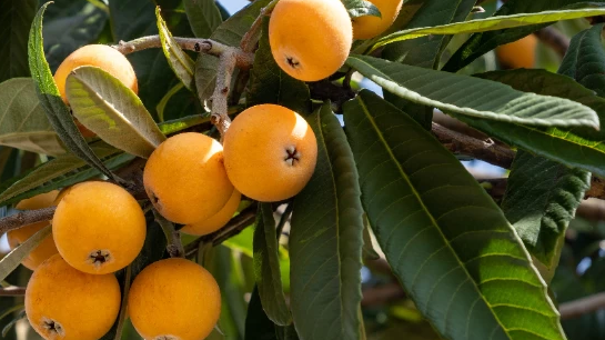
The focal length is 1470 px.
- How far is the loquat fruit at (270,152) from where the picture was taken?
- 601 millimetres
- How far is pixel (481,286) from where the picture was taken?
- 588 millimetres
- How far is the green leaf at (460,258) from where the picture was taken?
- 598 millimetres
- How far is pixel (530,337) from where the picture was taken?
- 570 millimetres
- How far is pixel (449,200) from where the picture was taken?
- 612 millimetres
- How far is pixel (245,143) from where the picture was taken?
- 603 millimetres
